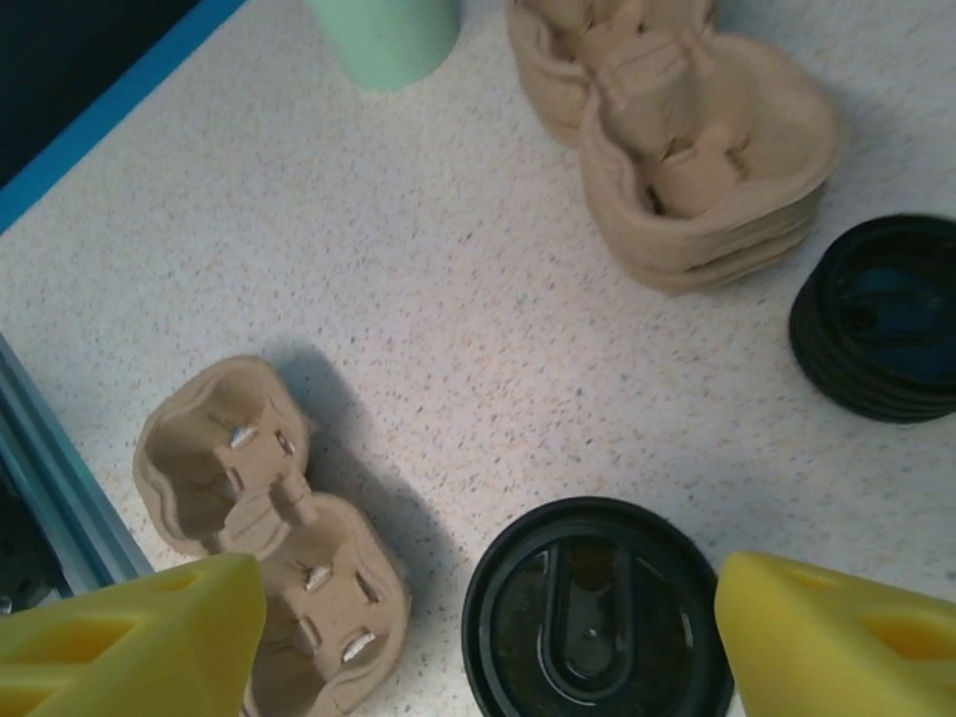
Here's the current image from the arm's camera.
1. Which piece, right or left, would the brown cup carrier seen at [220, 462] land in if the picture were sliced top to bottom at a point between the black lid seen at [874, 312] and the brown cup carrier?
A) left
B) right
A)
2. Reading this image like a line of English text, which would you reach first, the brown cup carrier or the black lid?
A) the brown cup carrier
B) the black lid
A)
